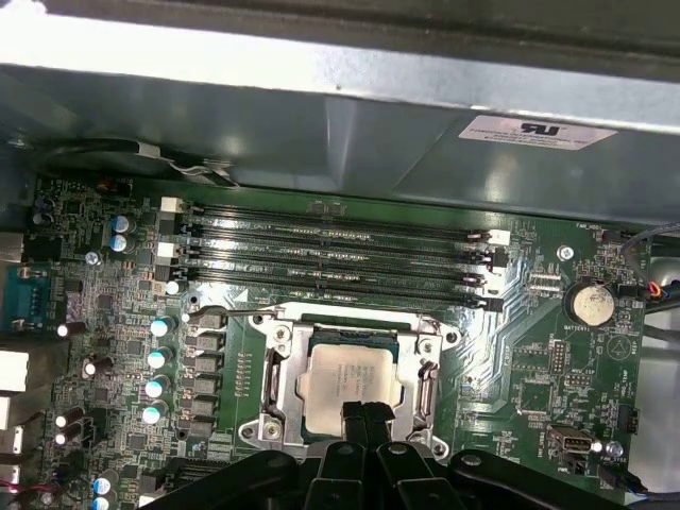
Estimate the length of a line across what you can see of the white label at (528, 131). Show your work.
Physical size ~ 3.0 cm
Edges: (468, 125), (599, 140)
Size in pixels = sqrt((599 - 468)**2 + (140 - 125)**2) = 132 px
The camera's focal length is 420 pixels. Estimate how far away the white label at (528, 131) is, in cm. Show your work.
Distance = focal length * physical size / size in pixels = 420 * 3.0 / 132 = 9.5 cm
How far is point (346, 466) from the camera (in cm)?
10.3
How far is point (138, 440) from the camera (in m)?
0.202
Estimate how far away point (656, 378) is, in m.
0.222
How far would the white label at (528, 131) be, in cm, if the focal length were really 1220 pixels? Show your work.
Distance = focal length * physical size / size in pixels = 1220 * 3.0 / 132 = 27.7 cm
